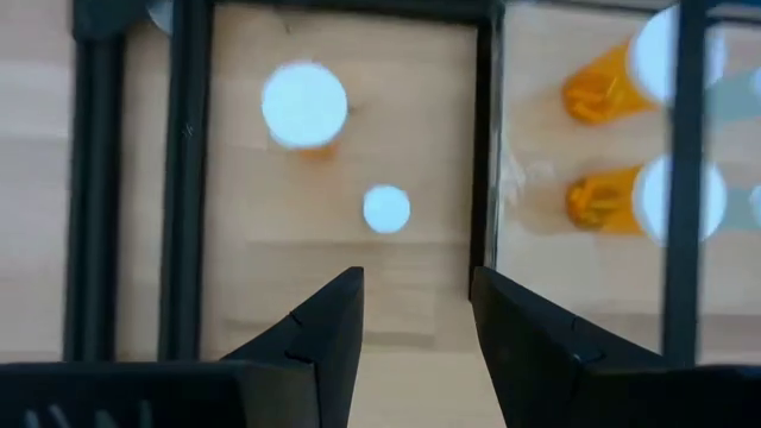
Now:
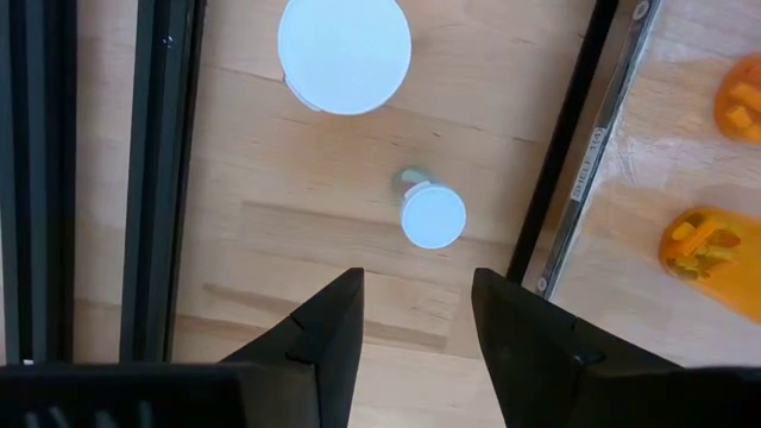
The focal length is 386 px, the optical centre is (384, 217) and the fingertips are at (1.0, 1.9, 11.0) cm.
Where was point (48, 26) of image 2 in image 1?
[107, 140]
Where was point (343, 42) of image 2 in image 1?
[304, 101]
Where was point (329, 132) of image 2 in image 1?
[308, 179]
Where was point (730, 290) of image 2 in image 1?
[628, 230]
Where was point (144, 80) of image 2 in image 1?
[172, 158]
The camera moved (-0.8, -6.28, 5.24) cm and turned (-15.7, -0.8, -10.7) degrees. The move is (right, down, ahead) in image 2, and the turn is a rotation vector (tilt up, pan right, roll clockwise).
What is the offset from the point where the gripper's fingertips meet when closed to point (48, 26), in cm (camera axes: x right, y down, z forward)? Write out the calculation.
Match in image 1: (107, 140)
Lens distortion: small
Without the rotation = (107, 140) rotated by (15.7, 0.8, 10.7) degrees = (114, -36)
Parallax in x = 114 - 48 = 66 px
Pixels from centre = 114 - 384 = -270 px
Depth = (focal length * move right - pixels from centre * move ahead) / parallax = (386 * (-0.8) - (-270) * 5.24) / 66 = (-308.8 - (-1414.8)) / 66 = 1106 / 66 = 16.8 cm
Right of the camera: about -14.8 cm
Down from the camera: about -8.5 cm
From the fingertips = (right, down, depth) - fingertips = (-14.8, -8.5, 16.8) - (1.0, 1.9, 11.0) = (-15.8, -10.4, 5.8) cm
Between the fingers? no
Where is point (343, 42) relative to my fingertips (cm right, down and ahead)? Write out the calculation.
Match in image 1: (304, 101)
Lens distortion: small
Without the rotation = (304, 101) rotated by (15.7, 0.8, 10.7) degrees = (336, -42)
Parallax in y = -42 - 42 = -84 px
Pixels from centre = -42 - 217 = -259 px
Depth = (focal length * move down - pixels from centre * move ahead) / parallax = (386 * (-6.28) - (-259) * 5.24) / (-84) = (-2424.08 - (-1357.16)) / (-84) = -1066.92 / (-84) = 12.7 cm
Right of the camera = (x - centre x) * depth / focal length = (343 - 384) * 12.7 / 386 = -1.3 cm
Down from the camera = (y - centre y) * depth / focal length = (42 - 217) * 12.7 / 386 = -5.8 cm
From the fingertips = (right, down, depth) - fingertips = (-1.3, -5.8, 12.7) - (1.0, 1.9, 11.0) = (-2.3, -7.7, 1.7) cm
Between the fingers? no
